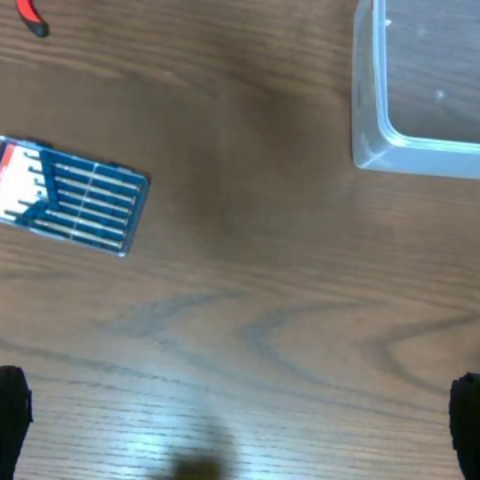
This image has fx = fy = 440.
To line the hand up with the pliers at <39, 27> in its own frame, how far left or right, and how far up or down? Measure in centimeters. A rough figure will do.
Left by 18 cm, up by 7 cm

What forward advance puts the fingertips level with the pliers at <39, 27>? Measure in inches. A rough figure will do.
About 14 in

